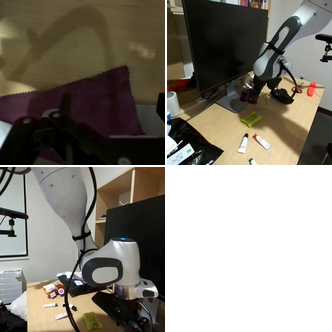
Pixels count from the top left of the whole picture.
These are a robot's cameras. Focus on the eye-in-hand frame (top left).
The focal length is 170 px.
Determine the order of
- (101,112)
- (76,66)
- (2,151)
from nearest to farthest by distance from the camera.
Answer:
1. (2,151)
2. (76,66)
3. (101,112)

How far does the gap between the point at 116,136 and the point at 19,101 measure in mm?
128

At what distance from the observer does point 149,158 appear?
8.1 cm

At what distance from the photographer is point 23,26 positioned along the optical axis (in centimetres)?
15.0

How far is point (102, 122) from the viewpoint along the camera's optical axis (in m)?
0.197

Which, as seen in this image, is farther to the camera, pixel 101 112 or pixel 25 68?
pixel 101 112

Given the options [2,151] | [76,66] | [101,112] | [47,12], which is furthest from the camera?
[101,112]

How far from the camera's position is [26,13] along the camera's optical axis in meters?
0.145

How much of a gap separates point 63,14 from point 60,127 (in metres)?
0.097

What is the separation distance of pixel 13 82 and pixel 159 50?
152 millimetres

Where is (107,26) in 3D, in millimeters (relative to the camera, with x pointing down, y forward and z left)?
(-50, 150, -22)

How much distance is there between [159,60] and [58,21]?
0.343ft

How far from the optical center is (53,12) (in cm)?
14.4

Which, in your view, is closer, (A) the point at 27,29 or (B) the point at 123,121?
(A) the point at 27,29

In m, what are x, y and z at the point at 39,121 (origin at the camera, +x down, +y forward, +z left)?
(0.027, 0.117, 0.030)

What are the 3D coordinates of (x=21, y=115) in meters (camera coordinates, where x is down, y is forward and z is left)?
(0.039, 0.197, 0.071)

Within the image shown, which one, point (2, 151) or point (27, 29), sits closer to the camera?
point (2, 151)

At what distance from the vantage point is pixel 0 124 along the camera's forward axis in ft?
0.676

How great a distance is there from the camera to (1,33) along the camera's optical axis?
154 millimetres

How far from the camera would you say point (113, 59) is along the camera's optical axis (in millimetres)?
167

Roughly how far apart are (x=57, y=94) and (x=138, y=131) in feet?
0.356

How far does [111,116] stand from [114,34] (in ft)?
0.305

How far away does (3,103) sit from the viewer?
193 millimetres
